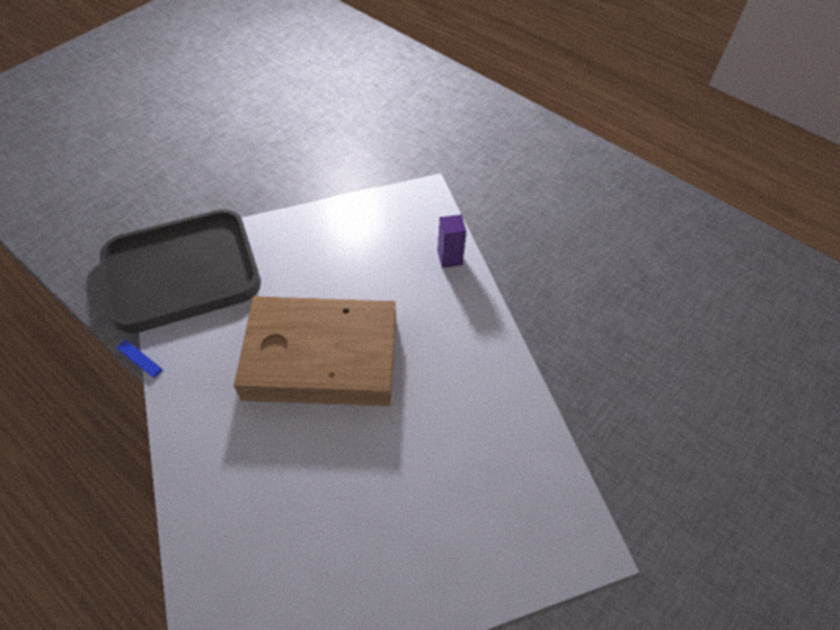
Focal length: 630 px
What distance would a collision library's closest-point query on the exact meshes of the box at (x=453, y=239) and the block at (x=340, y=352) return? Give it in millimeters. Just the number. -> 93
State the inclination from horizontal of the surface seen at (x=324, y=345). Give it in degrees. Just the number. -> 0
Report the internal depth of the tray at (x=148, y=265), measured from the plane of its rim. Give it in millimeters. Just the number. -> 14
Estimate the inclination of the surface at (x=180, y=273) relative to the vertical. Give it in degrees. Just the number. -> 90
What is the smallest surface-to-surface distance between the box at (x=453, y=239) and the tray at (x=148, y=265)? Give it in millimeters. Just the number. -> 223
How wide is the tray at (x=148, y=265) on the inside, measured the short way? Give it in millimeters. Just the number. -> 132
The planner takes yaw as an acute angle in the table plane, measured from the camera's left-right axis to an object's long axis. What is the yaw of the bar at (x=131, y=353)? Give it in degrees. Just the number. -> 37
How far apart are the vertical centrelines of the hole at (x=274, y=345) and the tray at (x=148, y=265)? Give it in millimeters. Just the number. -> 185
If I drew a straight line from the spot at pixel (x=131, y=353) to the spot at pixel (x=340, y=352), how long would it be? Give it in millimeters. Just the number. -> 240
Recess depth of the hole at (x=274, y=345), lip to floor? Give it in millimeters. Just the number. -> 6
